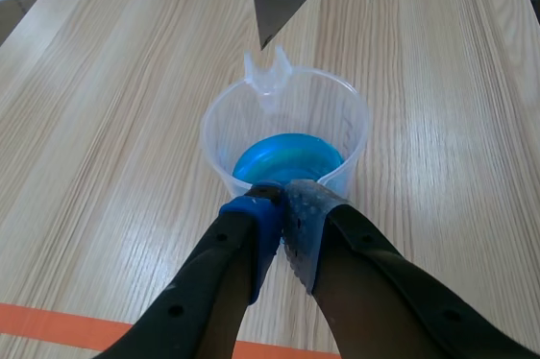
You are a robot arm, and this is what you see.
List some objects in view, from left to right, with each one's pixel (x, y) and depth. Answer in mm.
blue round object: [282, 158], 262 mm
clear plastic cup: [283, 98], 243 mm

